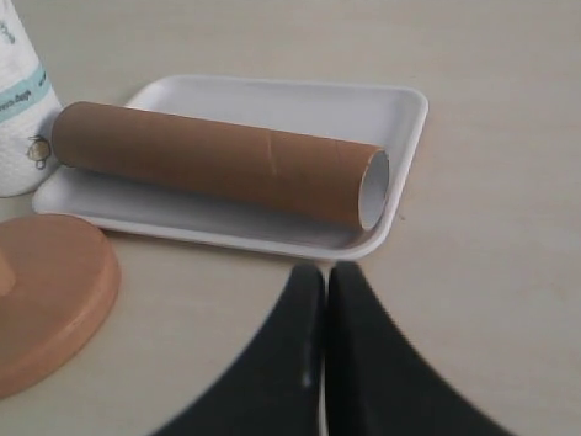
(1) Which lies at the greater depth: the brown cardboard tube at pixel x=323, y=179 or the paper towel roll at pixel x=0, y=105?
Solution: The paper towel roll
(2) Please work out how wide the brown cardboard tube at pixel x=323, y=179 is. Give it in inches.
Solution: Approximately 1.9 inches
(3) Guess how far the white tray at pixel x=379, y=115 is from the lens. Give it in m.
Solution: Approximately 0.493 meters
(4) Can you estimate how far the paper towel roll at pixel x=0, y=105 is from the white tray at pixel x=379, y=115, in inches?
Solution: Approximately 11.1 inches
